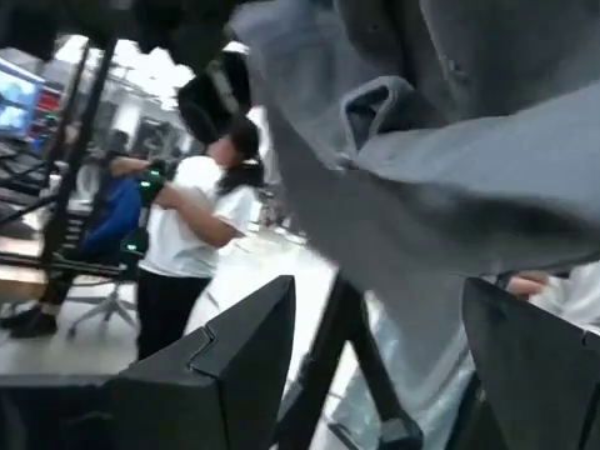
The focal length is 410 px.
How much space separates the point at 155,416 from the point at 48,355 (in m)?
2.906

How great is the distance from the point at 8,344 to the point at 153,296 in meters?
1.274

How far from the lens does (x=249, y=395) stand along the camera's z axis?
0.232 feet

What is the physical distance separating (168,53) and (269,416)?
0.236m

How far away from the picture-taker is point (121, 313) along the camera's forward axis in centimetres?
316.3

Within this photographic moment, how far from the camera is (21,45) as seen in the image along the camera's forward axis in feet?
0.975

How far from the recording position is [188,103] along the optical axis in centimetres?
27.6

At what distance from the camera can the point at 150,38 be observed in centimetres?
24.8

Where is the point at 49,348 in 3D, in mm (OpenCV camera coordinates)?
(-1479, 733, 2541)

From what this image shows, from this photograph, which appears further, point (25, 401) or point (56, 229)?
point (56, 229)

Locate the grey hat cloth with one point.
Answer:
[501, 139]

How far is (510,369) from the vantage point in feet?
0.243

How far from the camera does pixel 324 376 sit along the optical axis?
488mm

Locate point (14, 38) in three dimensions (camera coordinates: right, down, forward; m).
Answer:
(-0.193, -0.127, 0.295)

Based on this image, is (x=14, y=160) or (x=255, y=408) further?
(x=14, y=160)

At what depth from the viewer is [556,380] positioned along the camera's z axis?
0.060 m

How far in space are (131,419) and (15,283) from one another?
142.3cm

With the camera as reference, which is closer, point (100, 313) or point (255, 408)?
point (255, 408)
